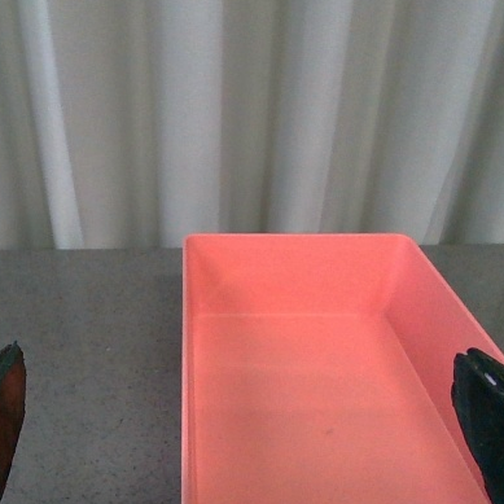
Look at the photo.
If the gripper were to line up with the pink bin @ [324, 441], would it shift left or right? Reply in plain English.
right

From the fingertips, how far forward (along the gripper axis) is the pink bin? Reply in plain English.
About 21.9 cm, forward only.

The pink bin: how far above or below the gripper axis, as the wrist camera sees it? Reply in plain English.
29.1 cm down.

